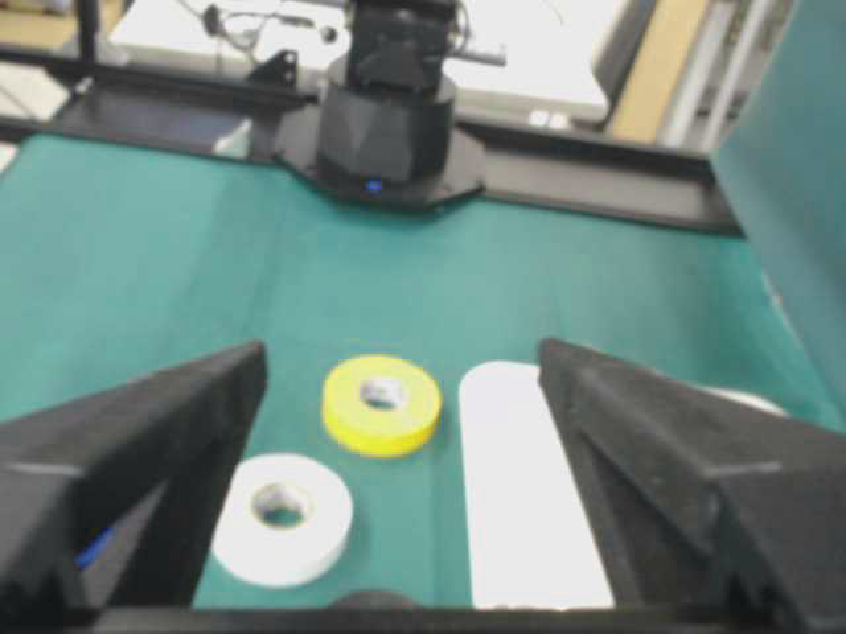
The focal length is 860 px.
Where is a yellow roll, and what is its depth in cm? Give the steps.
Position in the image: (384, 403)
Opposite edges: (323, 406), (440, 406)
Size in the image = 440 - 323 = 117 px
Real size ~ 7.3 cm
Distance = focal length * real size / size in the image = 860 * 7.3 / 117 = 53.7 cm
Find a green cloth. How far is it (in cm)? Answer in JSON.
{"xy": [148, 260], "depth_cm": 63.6}
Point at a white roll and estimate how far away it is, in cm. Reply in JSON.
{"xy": [286, 518], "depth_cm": 46.7}
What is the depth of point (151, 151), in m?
0.772
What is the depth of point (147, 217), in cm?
68.2
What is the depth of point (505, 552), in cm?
47.3
